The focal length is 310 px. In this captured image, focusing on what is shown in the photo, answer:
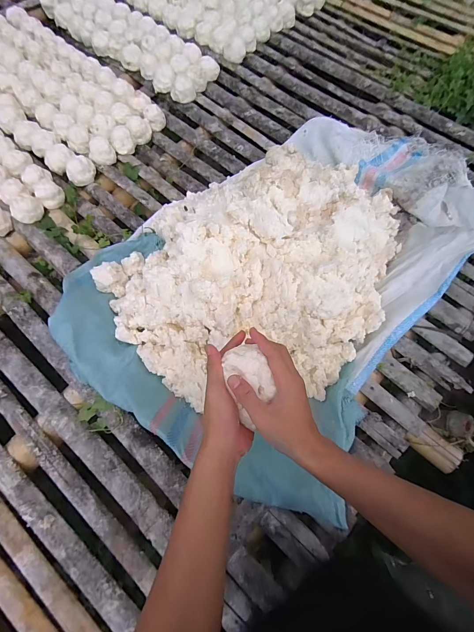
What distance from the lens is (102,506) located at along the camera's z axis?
577 millimetres

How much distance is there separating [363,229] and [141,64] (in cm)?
89.0

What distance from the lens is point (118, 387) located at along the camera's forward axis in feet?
1.879

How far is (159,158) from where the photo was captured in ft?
2.953

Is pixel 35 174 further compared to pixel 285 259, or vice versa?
pixel 35 174

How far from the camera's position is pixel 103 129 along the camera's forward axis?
0.869 m

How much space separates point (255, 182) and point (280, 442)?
518 millimetres

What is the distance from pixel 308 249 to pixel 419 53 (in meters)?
0.915

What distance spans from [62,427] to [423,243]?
0.852 meters

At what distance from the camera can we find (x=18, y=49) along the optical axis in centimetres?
98.2

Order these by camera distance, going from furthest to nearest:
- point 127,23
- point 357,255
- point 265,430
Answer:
point 127,23 > point 357,255 > point 265,430

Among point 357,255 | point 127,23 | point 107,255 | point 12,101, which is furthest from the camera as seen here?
point 127,23

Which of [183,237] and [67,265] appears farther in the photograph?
[67,265]

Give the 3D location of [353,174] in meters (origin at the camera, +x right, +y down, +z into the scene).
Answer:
(0.292, -0.355, 0.771)

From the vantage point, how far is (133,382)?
1.909 ft

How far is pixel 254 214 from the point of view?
0.650 meters

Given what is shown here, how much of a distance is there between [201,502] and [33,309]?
612mm

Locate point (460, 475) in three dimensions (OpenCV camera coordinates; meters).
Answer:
(0.680, 0.486, 0.934)

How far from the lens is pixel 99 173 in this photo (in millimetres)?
863

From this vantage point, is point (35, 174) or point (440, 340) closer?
point (440, 340)

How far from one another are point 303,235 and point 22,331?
2.151 feet

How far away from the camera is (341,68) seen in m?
0.984

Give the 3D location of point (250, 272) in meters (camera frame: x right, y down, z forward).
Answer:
(0.028, -0.088, 0.623)
